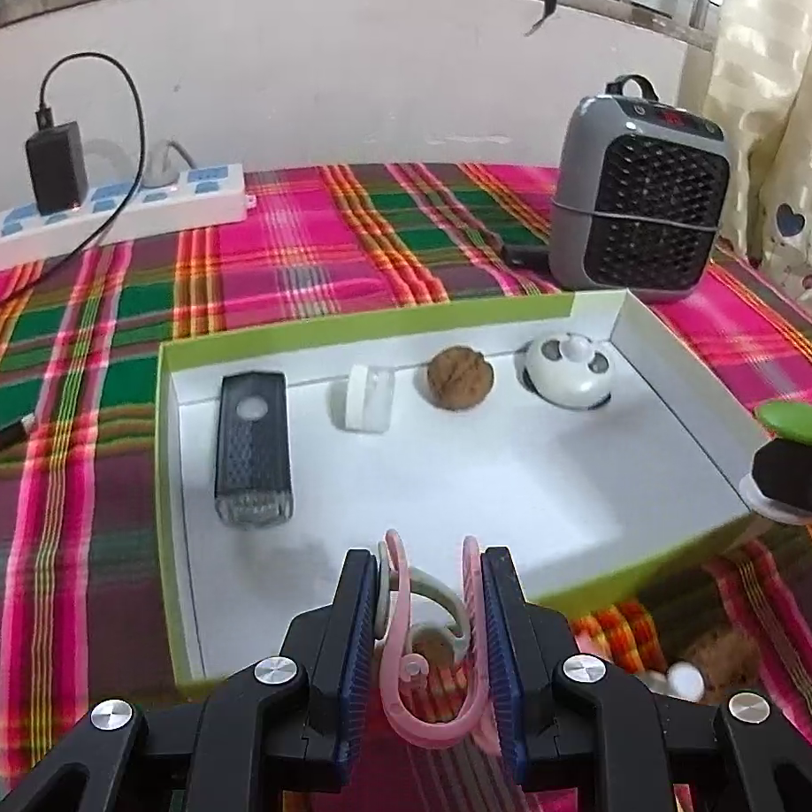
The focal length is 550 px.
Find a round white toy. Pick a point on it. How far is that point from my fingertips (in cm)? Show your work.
Where the fingertips would meet: pixel (425, 568), depth ≈ 13.1 cm
Round white toy: pixel (569, 372), depth ≈ 25.2 cm
Ahead = object depth − fingertip depth = 25.2 − 13.1 = 12.1 cm
Right of the fingertips ≈ 6.8 cm
Down from the fingertips ≈ -6.0 cm
Distance = √(ahead² + right² + down²) = √(12.1² + 6.8² + (-6.0)²) = 15.1 cm
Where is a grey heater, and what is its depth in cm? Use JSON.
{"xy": [639, 215], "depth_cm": 29.2}
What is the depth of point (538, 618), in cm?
9.3
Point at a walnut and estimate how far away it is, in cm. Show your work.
Location: (460, 379)
Opposite edges: (429, 402), (484, 357)
Span in pixels = √((484 − 429)² + (402 − 357)²) = 71 px
True span ≈ 3.2 cm
Depth = focal length × true span / span in pixels = 550 × 3.2 / 71 = 24.8 cm
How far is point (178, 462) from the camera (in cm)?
20.1
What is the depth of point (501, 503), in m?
0.214
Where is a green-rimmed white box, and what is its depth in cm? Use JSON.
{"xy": [166, 498], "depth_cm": 16.4}
